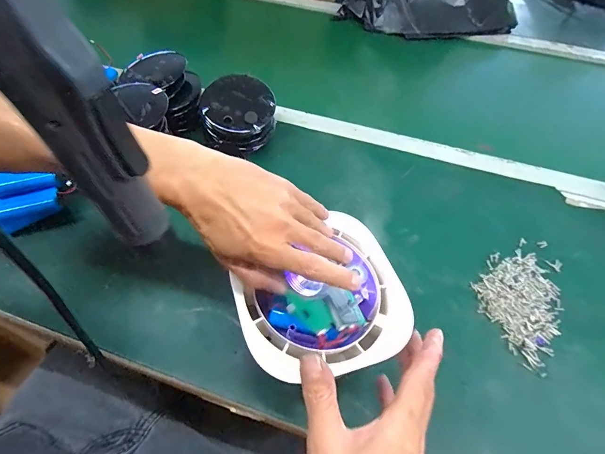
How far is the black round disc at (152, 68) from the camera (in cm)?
54.4
